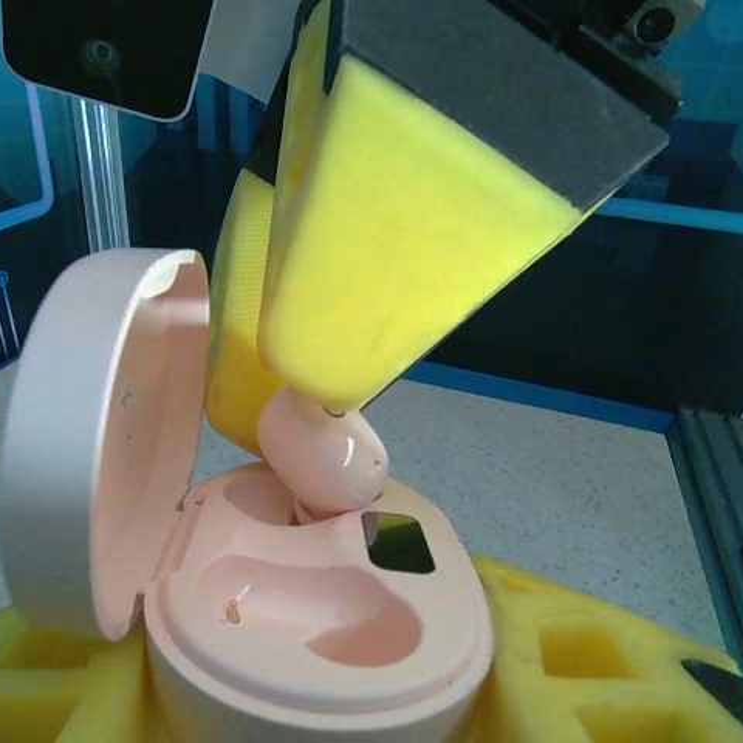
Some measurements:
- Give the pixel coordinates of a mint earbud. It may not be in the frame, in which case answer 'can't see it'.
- can't see it
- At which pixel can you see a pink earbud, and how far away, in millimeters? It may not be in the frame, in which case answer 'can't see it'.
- (325,458), 82 mm
